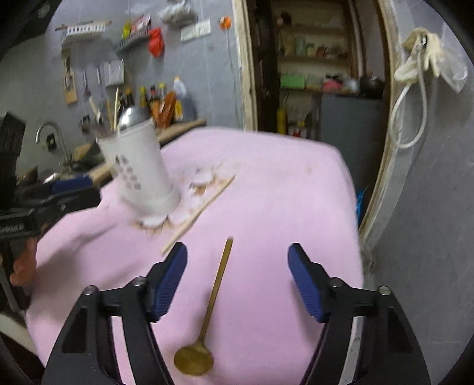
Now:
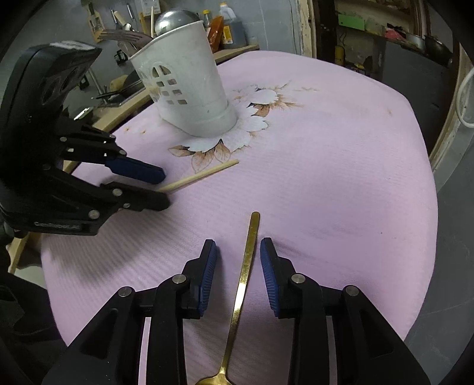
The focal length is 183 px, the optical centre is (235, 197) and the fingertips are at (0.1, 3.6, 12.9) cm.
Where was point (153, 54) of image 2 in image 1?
[116, 145]
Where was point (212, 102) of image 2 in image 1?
[159, 186]
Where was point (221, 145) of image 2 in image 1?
[167, 220]
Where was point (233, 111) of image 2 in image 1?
[177, 192]
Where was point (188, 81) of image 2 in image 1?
[141, 169]
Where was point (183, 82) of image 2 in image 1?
[138, 170]
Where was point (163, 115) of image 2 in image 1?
[122, 194]
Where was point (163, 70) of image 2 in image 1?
[123, 159]
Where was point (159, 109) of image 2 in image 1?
[119, 189]
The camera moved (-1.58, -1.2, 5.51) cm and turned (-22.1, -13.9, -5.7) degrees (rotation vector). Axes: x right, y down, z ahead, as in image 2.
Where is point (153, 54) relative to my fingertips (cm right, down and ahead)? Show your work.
In image 1: (116, 145)
Lens distortion: too large to triangulate
Estimated depth ≈ 12.8 cm
Right of the camera ≈ -8.4 cm
Down from the camera ≈ -14.7 cm
From the fingertips = (right, down, depth) − fingertips = (-8.4, -14.7, 12.8) − (0.1, 3.6, 12.9) = (-8.5, -18.3, -0.1) cm
Would closing now pinch that exact spot? no
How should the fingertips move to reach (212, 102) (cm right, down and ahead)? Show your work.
In image 1: (159, 186)
Lens distortion: too large to triangulate
Estimated depth ≈ 17.5 cm
Right of the camera ≈ -2.5 cm
Down from the camera ≈ -10.2 cm
From the fingertips = (right, down, depth) − fingertips = (-2.5, -10.2, 17.5) − (0.1, 3.6, 12.9) = (-2.6, -13.8, 4.6) cm
Would closing now pinch that exact spot? no
